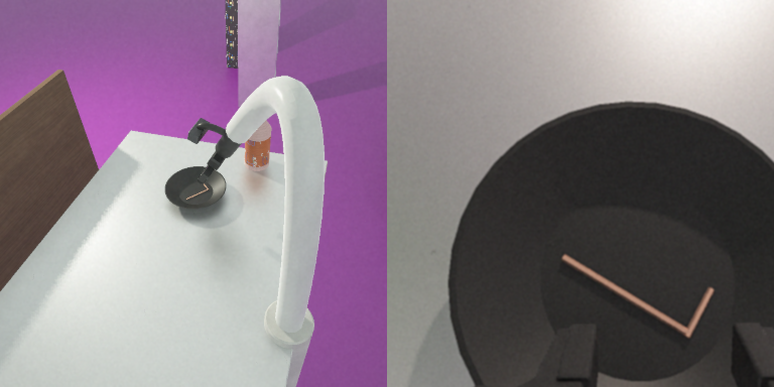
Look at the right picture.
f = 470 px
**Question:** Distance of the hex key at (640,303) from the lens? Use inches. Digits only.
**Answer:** 8.2

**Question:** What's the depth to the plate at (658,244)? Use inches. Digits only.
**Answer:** 8.7

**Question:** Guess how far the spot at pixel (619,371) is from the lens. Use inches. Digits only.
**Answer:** 7.9

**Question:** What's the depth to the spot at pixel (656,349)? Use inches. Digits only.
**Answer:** 8.0

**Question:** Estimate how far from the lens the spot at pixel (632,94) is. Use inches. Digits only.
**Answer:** 10.0

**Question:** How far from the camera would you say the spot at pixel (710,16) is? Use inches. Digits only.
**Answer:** 10.9

